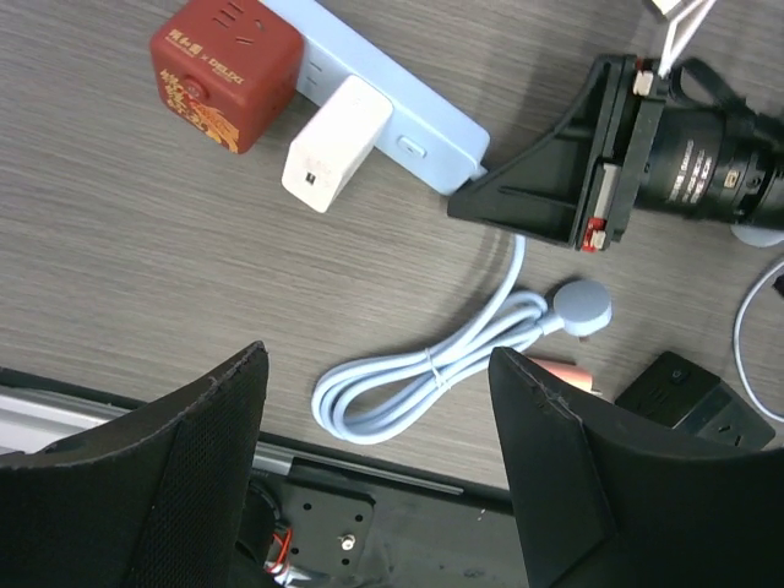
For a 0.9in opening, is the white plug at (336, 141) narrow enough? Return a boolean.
false
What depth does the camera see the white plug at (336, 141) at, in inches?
The z-distance from the camera to the white plug at (336, 141) is 9.7in.
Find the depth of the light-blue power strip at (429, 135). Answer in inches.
The camera sees the light-blue power strip at (429, 135) at a depth of 10.8in.
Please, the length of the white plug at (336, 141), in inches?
The maximum extent of the white plug at (336, 141) is roughly 2.8in.
